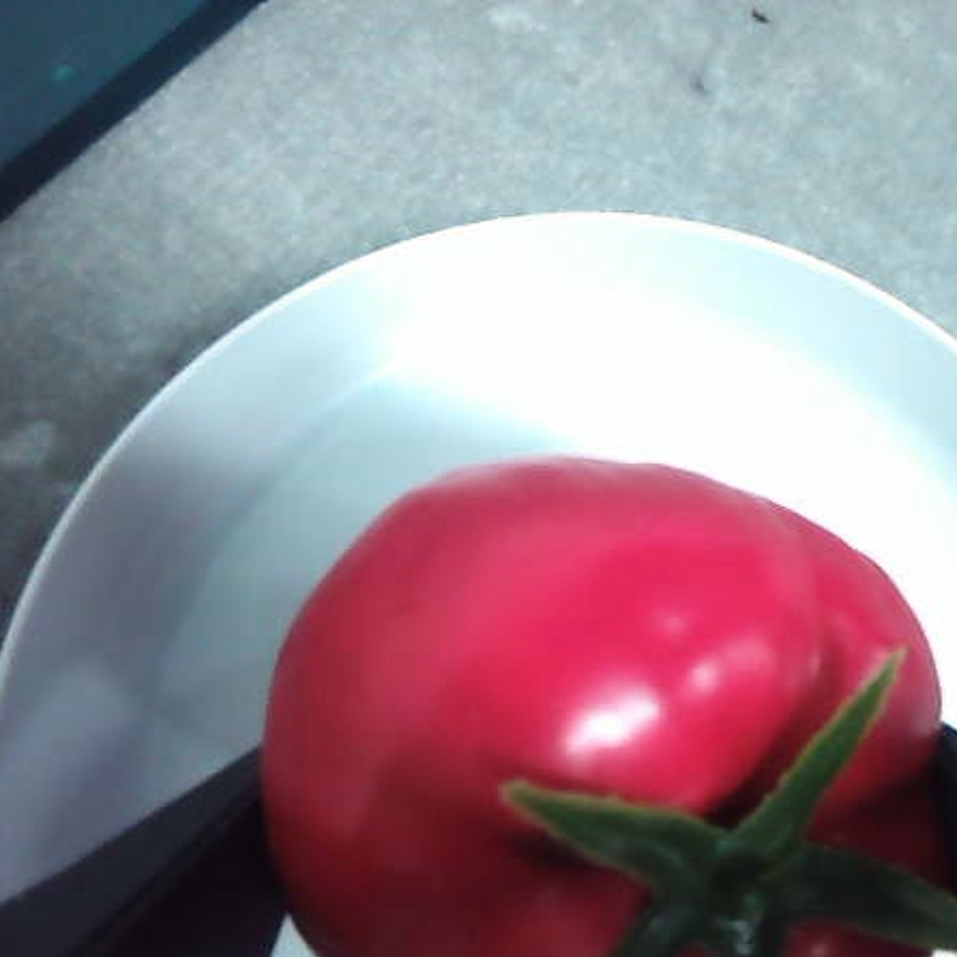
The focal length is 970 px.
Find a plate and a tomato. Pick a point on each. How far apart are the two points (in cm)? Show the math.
Plate: at (702, 348), depth ≈ 18.7 cm
Tomato: at (631, 634), depth ≈ 9.5 cm
Gap across the image ≈ 4.6 cm
Depth gap = 18.7 − 9.5 = 9.2 cm
Straight-line distance = √(gap across the image² + depth gap²) = √(4.6² + 9.2²) = 10.3 cm
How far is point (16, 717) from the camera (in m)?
0.143
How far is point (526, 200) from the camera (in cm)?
19.6
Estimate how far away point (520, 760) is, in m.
0.091
